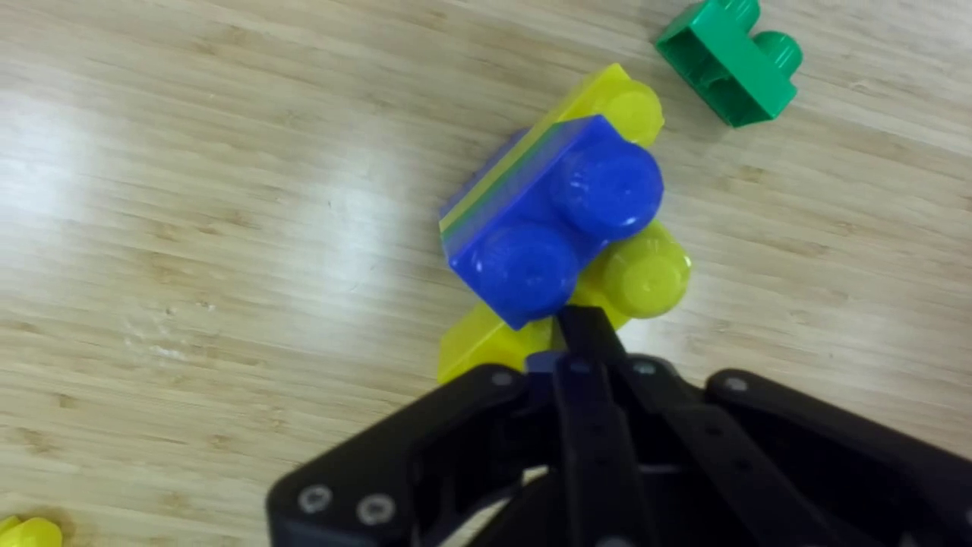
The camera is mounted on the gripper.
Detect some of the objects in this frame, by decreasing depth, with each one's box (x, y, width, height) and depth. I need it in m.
1. green toy block: [655, 0, 148, 128], 0.253 m
2. yellow toy block: [440, 64, 224, 168], 0.176 m
3. yellow toy block: [438, 220, 253, 163], 0.169 m
4. blue toy block: [442, 115, 222, 215], 0.154 m

